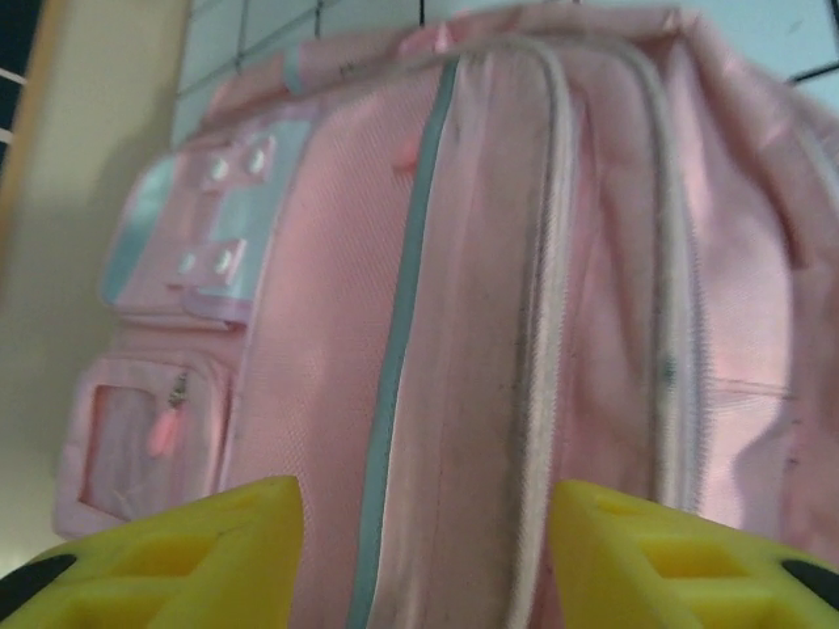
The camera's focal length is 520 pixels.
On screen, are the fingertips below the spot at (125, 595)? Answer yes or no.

No.

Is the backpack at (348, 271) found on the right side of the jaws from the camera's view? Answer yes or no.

no

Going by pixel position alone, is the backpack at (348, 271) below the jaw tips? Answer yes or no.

No.

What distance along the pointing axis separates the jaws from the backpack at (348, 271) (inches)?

4.5 inches in the pointing direction.

